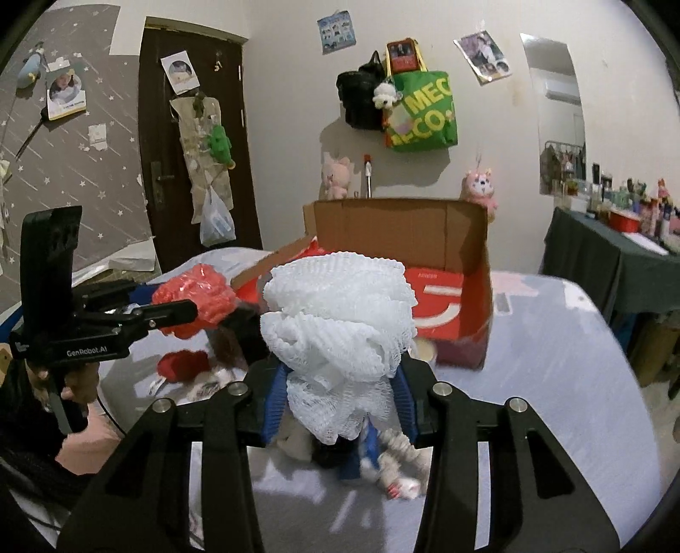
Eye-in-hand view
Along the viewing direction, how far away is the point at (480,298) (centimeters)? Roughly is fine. About 33 cm from the camera.
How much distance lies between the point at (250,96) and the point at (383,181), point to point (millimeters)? Looks like 1109 mm.
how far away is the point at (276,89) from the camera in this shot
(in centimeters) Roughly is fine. Estimated at 135 cm.
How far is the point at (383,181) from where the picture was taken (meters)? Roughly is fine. Around 1.33 m.
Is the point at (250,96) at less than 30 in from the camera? No.
